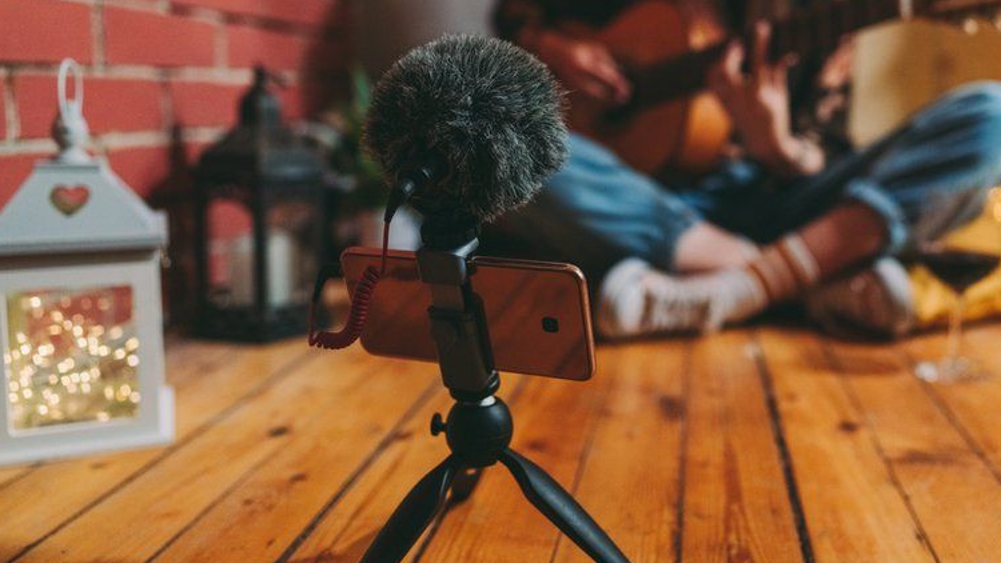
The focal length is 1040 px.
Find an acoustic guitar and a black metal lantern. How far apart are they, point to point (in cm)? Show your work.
Acoustic guitar: at (809, 32), depth ≈ 134.3 cm
Black metal lantern: at (258, 226), depth ≈ 128.3 cm
Offset in the image plane ≈ 73.7 cm
Depth offset = 134.3 - 128.3 = 6.0 cm
Straight-line distance = sqrt(offset in the image plane^2 + depth offset^2) = sqrt(73.7^2 + 6.0^2) = 73.9 cm
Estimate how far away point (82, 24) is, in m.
1.15
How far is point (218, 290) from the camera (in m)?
1.40
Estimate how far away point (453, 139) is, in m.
0.66
